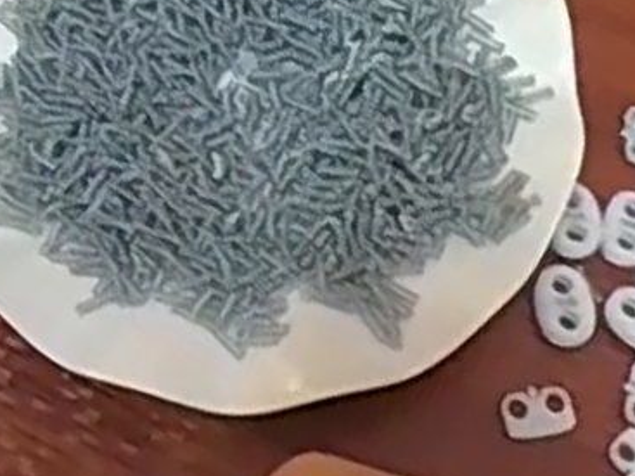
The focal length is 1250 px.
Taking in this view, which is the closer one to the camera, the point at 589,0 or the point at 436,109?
the point at 436,109

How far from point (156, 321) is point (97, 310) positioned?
1.6cm

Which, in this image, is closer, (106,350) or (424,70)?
(106,350)

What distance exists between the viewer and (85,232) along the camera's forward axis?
0.341 m

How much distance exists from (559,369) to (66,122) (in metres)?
0.153

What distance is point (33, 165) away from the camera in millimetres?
346

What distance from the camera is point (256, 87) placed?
36.7cm

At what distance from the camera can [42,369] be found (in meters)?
0.345

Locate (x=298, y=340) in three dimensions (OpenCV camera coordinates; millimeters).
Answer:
(-5, 27, 335)

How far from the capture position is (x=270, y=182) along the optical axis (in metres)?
0.352

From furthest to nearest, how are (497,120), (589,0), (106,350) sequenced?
(589,0)
(497,120)
(106,350)

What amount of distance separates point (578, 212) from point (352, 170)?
6.6cm

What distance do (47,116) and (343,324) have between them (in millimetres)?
103

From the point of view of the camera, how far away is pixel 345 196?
351 millimetres

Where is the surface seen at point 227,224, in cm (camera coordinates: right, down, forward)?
(-2.5, -0.4, 34.7)

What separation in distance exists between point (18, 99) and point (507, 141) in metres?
0.140

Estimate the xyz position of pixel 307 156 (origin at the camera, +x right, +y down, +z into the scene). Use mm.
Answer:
(-3, -23, 355)

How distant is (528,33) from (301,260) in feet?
0.314

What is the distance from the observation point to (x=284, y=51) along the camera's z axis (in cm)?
36.9

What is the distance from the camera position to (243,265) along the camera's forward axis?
344mm

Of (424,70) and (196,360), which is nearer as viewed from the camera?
(196,360)

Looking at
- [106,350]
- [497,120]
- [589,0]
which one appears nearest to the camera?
[106,350]

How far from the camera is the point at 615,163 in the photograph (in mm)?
372
